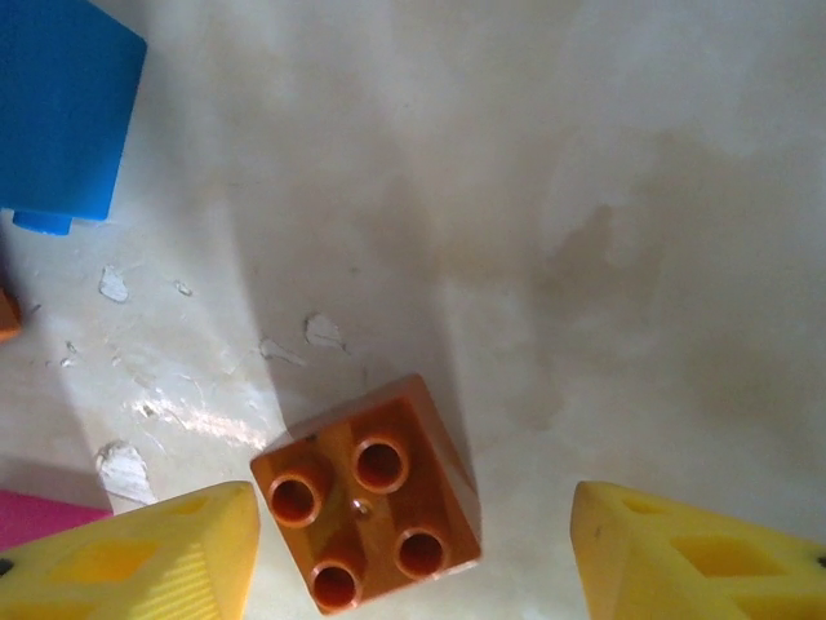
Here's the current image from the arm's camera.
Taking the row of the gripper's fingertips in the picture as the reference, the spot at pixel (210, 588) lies below it.
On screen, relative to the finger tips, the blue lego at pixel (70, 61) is higher.
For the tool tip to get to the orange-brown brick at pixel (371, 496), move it 0.008 m to the left, 0.007 m up and 0.004 m back.
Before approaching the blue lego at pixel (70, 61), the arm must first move 0.059 m to the left and 0.074 m up.
